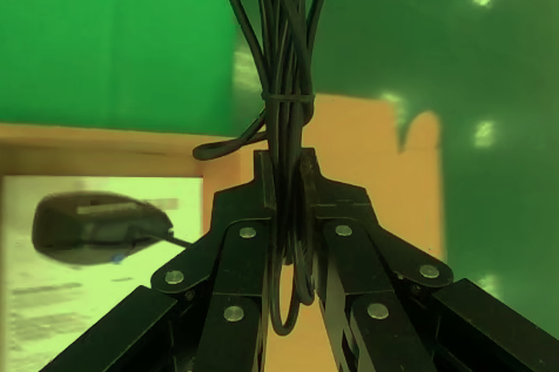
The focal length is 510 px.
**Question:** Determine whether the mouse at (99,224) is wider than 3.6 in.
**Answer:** no

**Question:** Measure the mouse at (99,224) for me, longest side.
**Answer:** 3.8 in.

